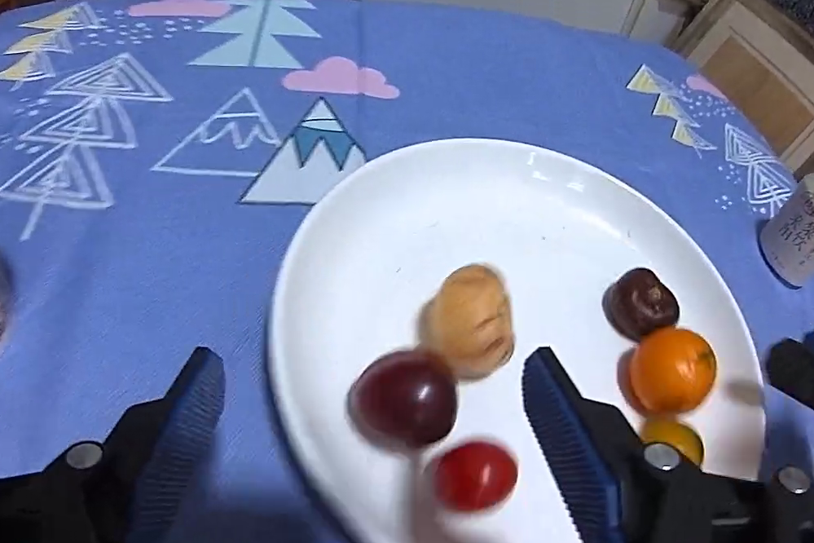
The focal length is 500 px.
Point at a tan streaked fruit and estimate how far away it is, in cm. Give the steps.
Location: (470, 320)
Edge pixels: (438, 290), (512, 354)
Span in the image = sqrt((512 - 438)^2 + (354 - 290)^2) = 98 px
Real span: about 4.1 cm
Distance from the camera = focal length * real span / span in the image = 500 * 4.1 / 98 = 20.9 cm
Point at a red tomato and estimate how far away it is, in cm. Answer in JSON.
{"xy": [474, 475], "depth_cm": 16.1}
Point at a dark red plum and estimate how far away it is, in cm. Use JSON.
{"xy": [402, 398], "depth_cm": 16.9}
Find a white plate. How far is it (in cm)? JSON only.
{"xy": [511, 214], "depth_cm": 28.9}
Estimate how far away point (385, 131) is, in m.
0.340
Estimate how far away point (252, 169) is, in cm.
29.5
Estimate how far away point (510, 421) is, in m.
0.206
